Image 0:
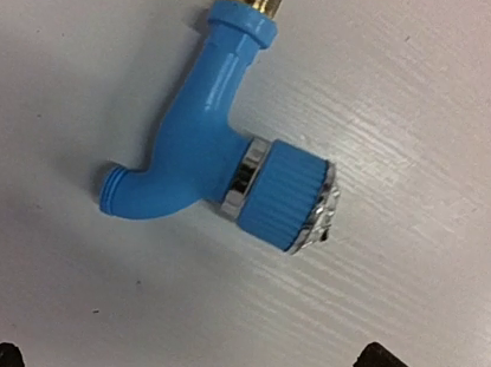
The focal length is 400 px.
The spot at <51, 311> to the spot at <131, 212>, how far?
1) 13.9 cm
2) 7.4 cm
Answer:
2
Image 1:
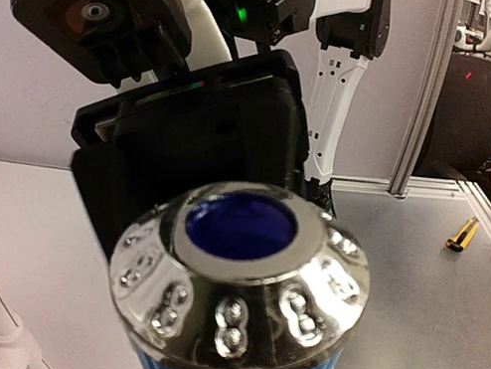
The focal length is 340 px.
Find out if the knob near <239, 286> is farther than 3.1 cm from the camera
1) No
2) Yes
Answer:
2
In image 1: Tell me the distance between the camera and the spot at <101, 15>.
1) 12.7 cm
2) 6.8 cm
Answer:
2
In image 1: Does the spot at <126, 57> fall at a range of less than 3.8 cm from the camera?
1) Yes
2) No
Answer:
2
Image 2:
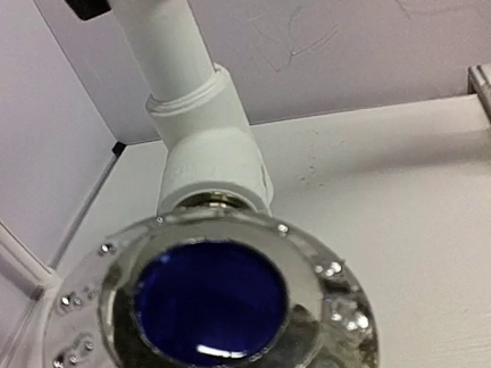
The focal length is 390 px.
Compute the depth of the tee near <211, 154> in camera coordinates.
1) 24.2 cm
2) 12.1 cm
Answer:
2
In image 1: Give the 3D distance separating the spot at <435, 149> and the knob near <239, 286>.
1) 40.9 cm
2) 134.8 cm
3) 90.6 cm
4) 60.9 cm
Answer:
2
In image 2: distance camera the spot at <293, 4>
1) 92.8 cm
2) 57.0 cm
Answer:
2
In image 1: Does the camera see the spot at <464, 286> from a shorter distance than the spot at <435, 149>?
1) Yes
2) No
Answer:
1
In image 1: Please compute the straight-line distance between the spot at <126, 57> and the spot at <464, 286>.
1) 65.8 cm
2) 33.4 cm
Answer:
1
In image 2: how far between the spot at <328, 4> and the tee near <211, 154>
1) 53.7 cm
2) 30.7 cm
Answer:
1
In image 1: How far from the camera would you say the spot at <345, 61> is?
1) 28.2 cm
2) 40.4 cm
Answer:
2
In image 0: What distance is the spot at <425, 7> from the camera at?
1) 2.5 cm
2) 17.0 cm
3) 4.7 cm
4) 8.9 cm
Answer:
2
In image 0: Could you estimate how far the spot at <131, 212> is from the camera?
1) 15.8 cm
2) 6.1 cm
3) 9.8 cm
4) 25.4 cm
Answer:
1
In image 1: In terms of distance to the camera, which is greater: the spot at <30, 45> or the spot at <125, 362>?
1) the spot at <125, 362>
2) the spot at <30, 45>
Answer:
2
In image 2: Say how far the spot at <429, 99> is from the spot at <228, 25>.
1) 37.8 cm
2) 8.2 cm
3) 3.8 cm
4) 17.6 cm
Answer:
1
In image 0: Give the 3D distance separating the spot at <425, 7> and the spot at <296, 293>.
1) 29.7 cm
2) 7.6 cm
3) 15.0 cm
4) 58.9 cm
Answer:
3
